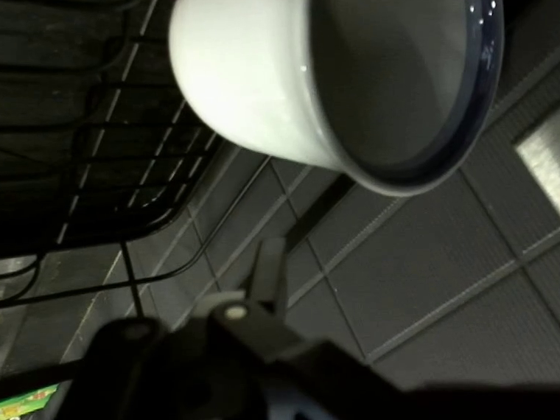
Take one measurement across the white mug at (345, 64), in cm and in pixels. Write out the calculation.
Actual size ~ 11.4 cm
Endpoints: (171, 64), (502, 64)
Size in the image = 502 - 171 = 331 px
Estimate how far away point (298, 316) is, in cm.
29.9
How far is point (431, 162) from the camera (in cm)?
17.5
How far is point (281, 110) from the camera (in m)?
0.147
